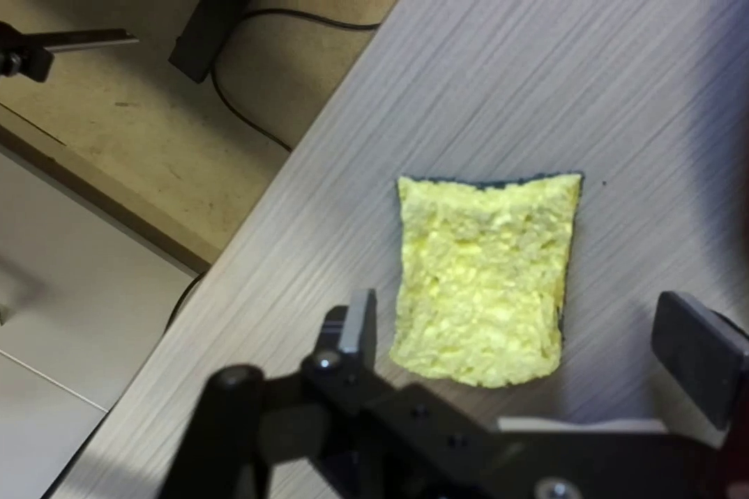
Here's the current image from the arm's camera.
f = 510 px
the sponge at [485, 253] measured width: 4.7 centimetres
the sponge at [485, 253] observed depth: 14.7 centimetres
